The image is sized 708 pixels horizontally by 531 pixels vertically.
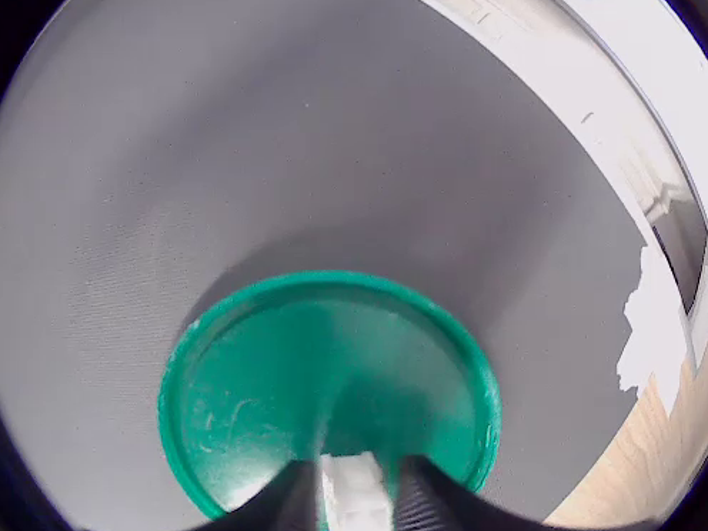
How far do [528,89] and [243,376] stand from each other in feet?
0.354

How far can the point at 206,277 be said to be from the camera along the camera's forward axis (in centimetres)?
8.5

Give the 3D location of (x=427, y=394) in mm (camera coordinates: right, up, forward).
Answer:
(17, -30, 89)

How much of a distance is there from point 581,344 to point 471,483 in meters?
0.050

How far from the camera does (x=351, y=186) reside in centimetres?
8.9

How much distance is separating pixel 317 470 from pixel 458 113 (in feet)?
0.313

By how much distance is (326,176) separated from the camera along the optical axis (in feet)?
0.291

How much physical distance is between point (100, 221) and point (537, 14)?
0.177m

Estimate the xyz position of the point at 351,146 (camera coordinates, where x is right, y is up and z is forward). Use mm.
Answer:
(-1, 27, 89)

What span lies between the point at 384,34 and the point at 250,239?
6.4 centimetres

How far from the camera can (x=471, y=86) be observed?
0.308 feet

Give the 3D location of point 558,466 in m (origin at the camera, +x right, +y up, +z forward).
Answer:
(0.066, -0.067, 0.096)

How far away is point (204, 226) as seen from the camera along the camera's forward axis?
0.085 meters

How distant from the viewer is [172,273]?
0.274 ft

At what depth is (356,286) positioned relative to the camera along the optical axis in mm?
85

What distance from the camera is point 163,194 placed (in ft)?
0.274

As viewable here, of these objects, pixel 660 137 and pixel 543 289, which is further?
pixel 660 137

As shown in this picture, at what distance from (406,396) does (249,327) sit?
0.126 ft

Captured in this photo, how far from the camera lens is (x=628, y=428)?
0.101 meters

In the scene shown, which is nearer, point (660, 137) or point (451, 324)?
point (451, 324)
